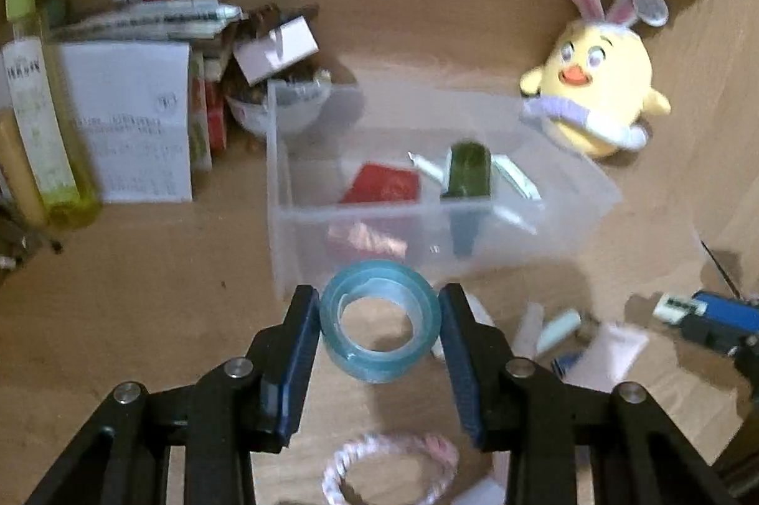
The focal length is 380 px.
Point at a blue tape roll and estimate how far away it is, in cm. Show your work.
Pixel: (392, 281)
Endpoints: (337, 273), (416, 361)
Span in pixels = √((416 - 337)² + (361 - 273)²) = 118 px
Actual span ≈ 3.8 cm
Distance = focal length × actual span / span in pixels = 380 × 3.8 / 118 = 12.2 cm
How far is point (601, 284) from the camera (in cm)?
28.5
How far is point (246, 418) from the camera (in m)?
0.065
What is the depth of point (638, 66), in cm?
36.0
